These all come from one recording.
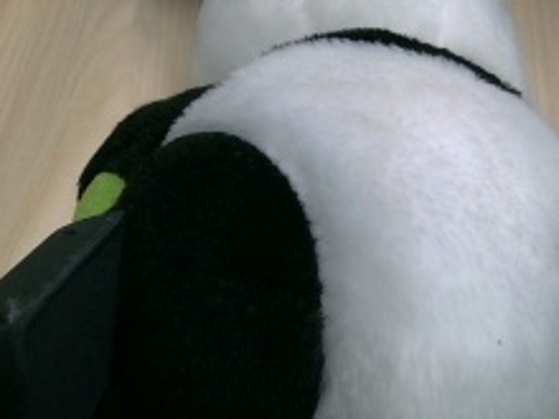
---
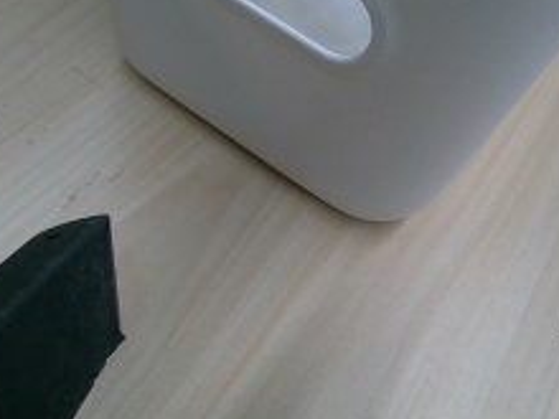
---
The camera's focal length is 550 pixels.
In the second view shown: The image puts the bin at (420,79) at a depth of 17 centimetres.
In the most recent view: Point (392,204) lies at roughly 23 centimetres from the camera.
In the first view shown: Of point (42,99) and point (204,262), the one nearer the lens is point (204,262).
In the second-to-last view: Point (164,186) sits 10 centimetres from the camera.
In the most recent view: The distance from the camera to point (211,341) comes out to 21 centimetres.
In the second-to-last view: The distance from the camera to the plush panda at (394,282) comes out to 8 centimetres.
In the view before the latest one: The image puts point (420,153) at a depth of 9 centimetres.
